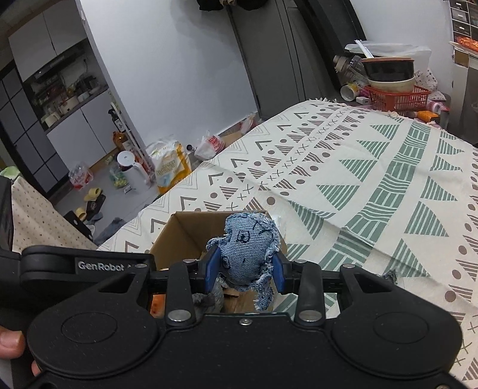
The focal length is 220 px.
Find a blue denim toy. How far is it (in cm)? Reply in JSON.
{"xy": [251, 241], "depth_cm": 13.1}
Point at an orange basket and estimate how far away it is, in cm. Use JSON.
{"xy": [414, 100], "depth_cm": 45.4}
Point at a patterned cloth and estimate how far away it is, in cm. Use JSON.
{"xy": [374, 191], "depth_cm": 33.7}
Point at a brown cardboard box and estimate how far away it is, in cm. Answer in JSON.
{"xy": [186, 232], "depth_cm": 33.9}
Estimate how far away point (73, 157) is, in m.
1.876
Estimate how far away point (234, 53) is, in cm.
137.1
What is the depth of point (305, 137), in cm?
50.5
